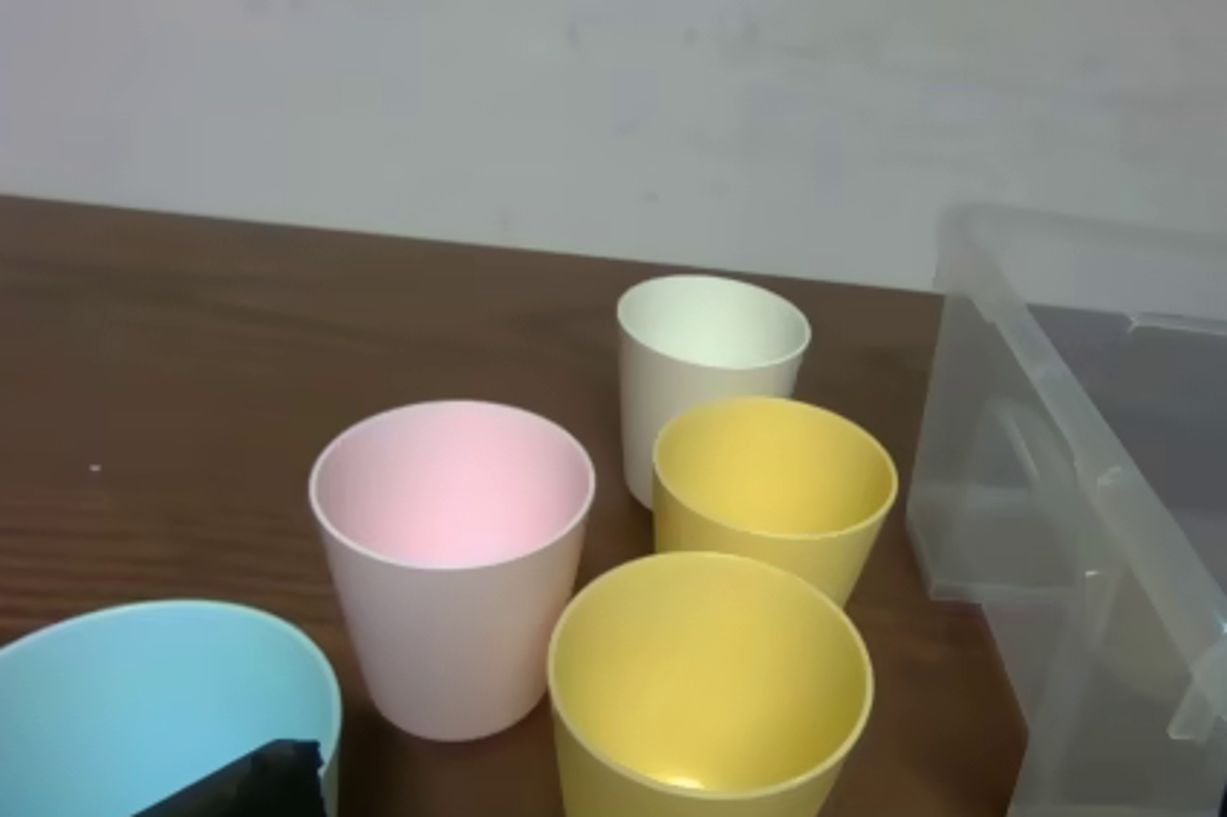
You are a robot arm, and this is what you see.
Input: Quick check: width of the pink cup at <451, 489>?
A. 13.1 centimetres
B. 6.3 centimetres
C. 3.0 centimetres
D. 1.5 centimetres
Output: B. 6.3 centimetres
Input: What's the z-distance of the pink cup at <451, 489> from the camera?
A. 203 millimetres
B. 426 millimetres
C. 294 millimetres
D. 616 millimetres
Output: C. 294 millimetres
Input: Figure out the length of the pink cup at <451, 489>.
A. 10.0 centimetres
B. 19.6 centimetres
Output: A. 10.0 centimetres
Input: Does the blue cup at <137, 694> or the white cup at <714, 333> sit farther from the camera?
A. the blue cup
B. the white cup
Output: B. the white cup
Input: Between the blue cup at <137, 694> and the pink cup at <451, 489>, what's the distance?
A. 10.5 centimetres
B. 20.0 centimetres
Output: A. 10.5 centimetres
